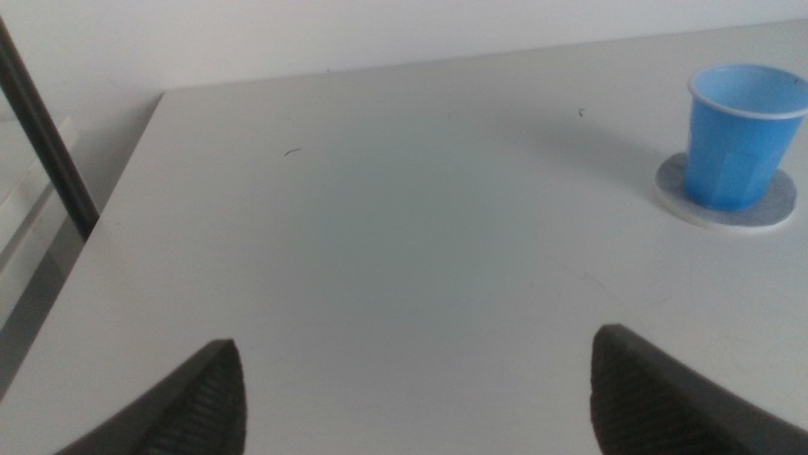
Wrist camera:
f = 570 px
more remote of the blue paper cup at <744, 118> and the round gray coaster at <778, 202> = the round gray coaster
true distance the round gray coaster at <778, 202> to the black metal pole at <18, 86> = 52 centimetres
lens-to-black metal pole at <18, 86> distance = 39 centimetres
